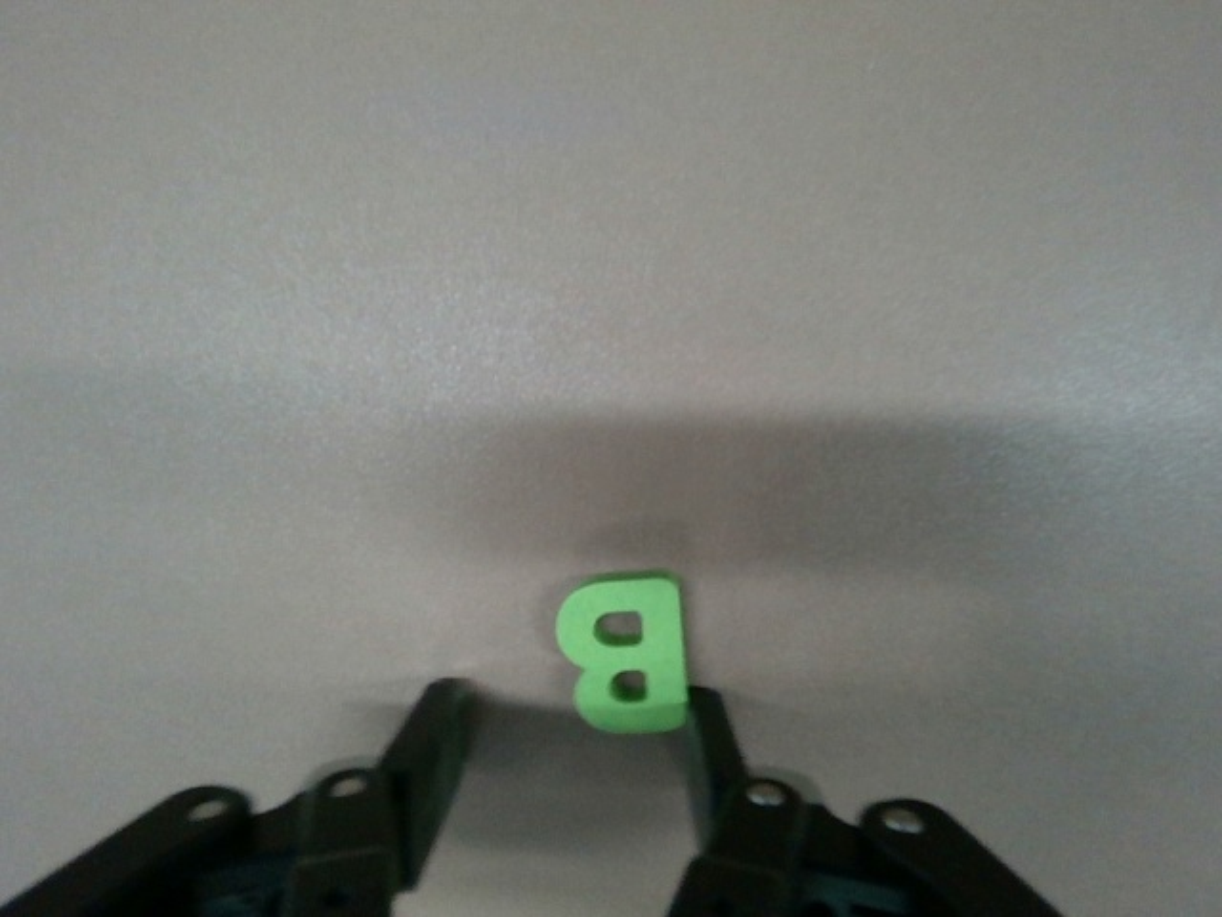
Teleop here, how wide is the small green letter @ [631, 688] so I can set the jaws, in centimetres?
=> 2.3 cm
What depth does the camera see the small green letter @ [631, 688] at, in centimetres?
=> 15.2 cm
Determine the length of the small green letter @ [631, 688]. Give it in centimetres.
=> 3.2 cm
